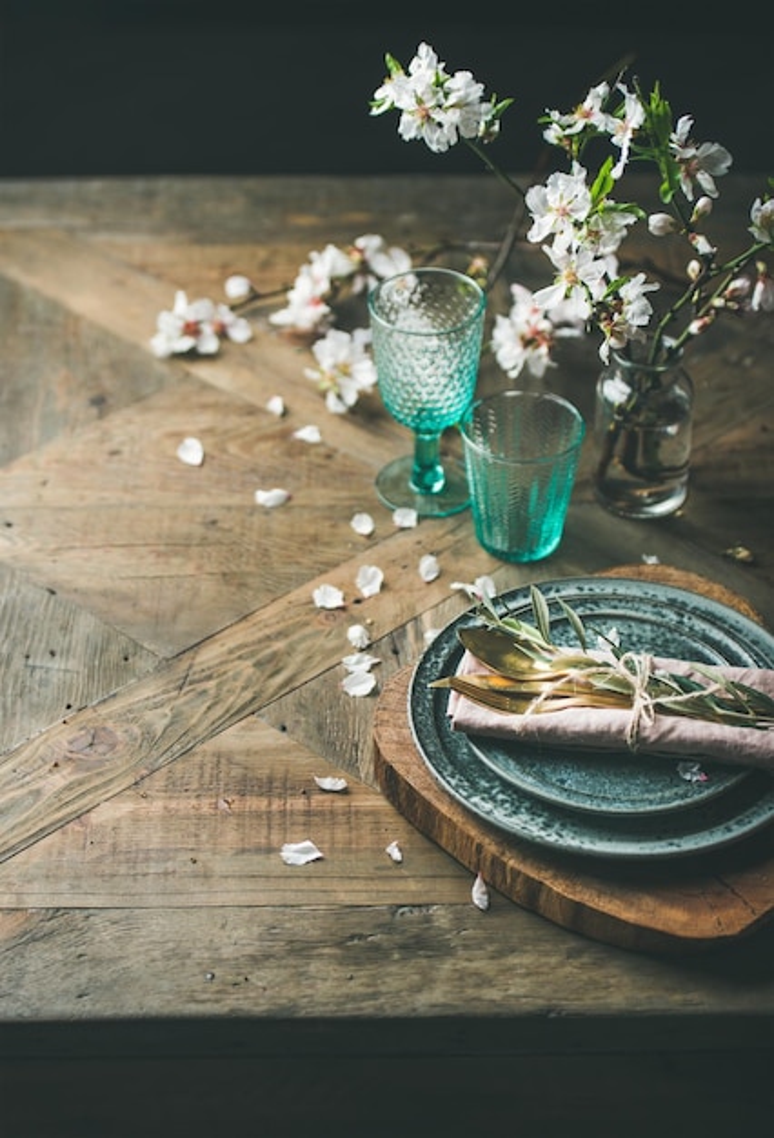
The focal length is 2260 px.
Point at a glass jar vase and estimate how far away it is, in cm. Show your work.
Location: (642, 435)
Endpoints: (642, 517), (644, 346)
Apparent size = sqrt((644 - 642)^2 + (517 - 346)^2) = 171 px
True size: about 12.1 cm
Distance from the camera = focal length * true size / apparent size = 2260 * 12.1 / 171 = 159.9 cm
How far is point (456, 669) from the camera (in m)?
1.445
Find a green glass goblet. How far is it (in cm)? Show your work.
Location: (426, 379)
Endpoints: (424, 515), (427, 268)
Apparent size = sqrt((427 - 424)^2 + (515 - 268)^2) = 247 px
True size: about 17.7 cm
Distance from the camera = focal length * true size / apparent size = 2260 * 17.7 / 247 = 162.0 cm
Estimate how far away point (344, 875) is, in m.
1.371
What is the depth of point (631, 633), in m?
1.468
